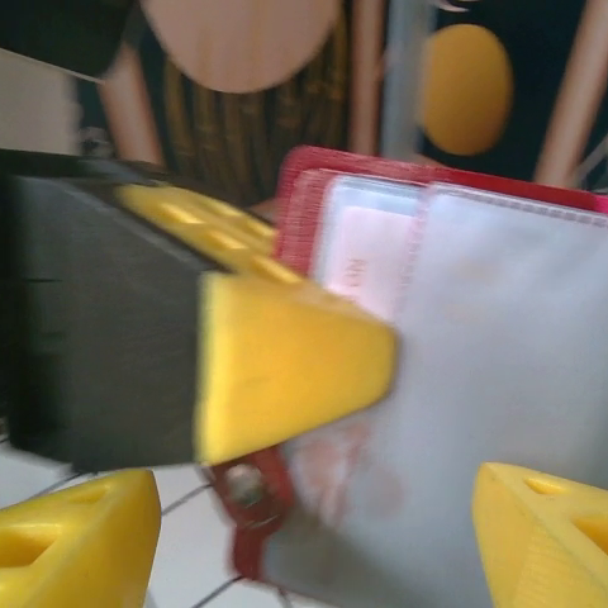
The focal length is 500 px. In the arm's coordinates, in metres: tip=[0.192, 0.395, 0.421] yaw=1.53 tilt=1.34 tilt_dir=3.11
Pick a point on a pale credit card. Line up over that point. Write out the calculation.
Pale credit card: at (360, 260)
Where the gripper would land: (317, 550)
Offset right in the image ≈ 0.011 m
Offset up in the image ≈ 0.029 m
Image right, in the arm's axes = (cos(yaw), sin(yaw)) = (cos(1.53), sin(1.53)) = (0.041, 0.999)
Image up, in the arm's axes = (-sin(yaw), cos(yaw)) = (-0.999, 0.041)
Move = offset right × image right + offset up × image up = 0.011 × (0.041, 0.999) + 0.029 × (-0.999, 0.041) = (-0.029, 0.012) m
New position = tip + move = (0.192, 0.395) + (-0.029, 0.012) = (0.163, 0.407) m
Length of the move = √((-0.029)² + 0.012²) = 0.031 m
Lined up already (within 0.02 m)? 0.031 ≥ 0.02, so no
